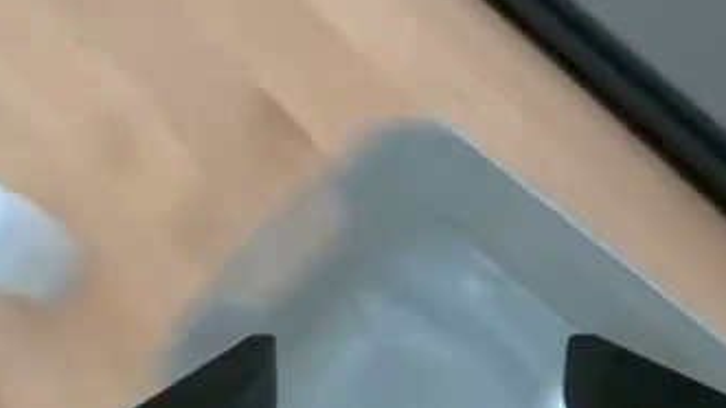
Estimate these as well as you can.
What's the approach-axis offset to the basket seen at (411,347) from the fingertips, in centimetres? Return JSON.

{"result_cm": 17.6}

